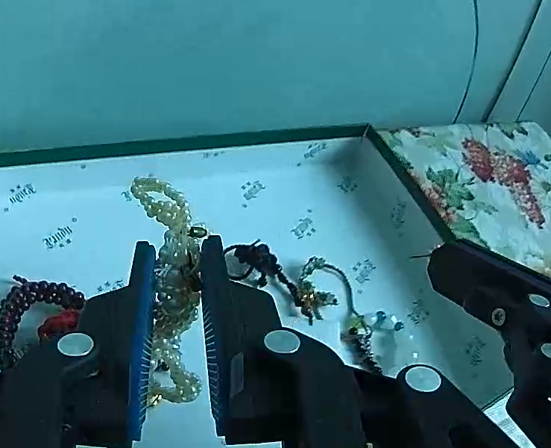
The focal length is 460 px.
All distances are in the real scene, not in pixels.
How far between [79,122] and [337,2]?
223mm

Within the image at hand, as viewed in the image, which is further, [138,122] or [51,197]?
[138,122]

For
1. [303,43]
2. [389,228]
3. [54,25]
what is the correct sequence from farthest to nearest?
[303,43] → [389,228] → [54,25]

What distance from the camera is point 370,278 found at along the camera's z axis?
27.9 cm

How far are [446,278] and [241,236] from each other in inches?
5.82

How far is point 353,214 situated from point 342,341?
0.321 ft

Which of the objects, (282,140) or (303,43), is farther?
(303,43)

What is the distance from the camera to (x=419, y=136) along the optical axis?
40.1 cm

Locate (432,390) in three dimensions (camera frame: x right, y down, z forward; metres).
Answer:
(0.028, 0.029, 0.072)

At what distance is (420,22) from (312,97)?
0.123 metres

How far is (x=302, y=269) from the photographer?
0.273 meters

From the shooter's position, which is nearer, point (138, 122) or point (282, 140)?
point (282, 140)

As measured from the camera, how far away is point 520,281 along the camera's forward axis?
0.132m

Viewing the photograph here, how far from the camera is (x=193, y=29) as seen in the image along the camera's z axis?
0.298 metres

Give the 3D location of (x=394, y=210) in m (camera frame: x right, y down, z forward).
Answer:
(0.083, -0.007, 0.314)

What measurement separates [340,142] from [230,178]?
0.085 metres

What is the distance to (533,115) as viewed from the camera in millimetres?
639

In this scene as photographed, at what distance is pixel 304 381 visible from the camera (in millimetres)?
73

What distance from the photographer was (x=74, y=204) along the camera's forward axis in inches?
10.14

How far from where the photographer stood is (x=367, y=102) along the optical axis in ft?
1.375

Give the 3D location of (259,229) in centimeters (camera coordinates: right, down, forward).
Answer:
(-1.0, 0.3, 28.3)

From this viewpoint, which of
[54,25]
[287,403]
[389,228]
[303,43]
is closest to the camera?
[287,403]

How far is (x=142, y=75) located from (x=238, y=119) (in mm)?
95
